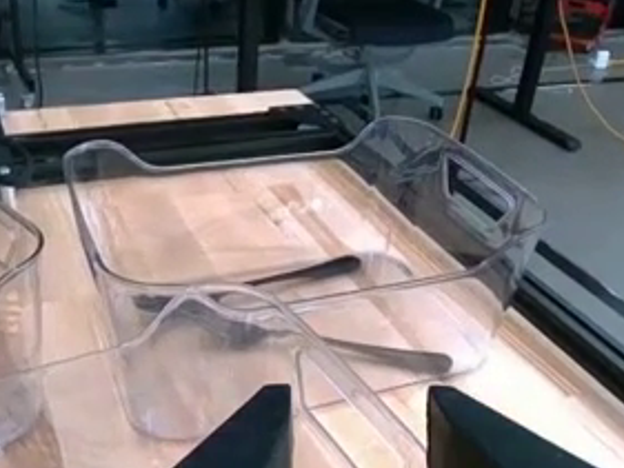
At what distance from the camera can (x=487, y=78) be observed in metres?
3.731

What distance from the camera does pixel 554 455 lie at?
7.9 centimetres

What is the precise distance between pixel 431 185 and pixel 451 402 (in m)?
0.490

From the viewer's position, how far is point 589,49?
179.97 inches

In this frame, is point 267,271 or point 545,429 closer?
point 545,429

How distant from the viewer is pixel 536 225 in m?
0.416

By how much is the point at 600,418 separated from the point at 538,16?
10.461 ft

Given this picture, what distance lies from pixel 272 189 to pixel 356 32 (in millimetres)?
2522

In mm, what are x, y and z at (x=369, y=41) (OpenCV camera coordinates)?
(238, -794, 3054)

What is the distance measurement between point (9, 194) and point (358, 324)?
337mm

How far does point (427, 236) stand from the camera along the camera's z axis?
0.582 meters

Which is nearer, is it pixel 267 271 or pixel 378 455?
pixel 378 455

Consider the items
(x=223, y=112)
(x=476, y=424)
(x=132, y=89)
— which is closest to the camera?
(x=476, y=424)

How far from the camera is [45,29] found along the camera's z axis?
3525 mm

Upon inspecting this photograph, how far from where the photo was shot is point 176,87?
3329mm

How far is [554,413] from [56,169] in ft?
1.458

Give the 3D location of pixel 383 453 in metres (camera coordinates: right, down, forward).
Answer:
(0.038, 0.118, 0.379)

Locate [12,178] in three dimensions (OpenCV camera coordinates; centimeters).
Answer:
(-24.8, -4.5, 59.6)

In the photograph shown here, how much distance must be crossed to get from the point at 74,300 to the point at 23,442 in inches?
5.05

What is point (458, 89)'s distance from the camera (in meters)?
3.598

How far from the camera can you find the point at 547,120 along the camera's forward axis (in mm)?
3522

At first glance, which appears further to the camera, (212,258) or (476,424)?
(212,258)

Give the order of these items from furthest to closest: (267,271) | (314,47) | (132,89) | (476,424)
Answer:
(314,47) > (132,89) > (267,271) > (476,424)
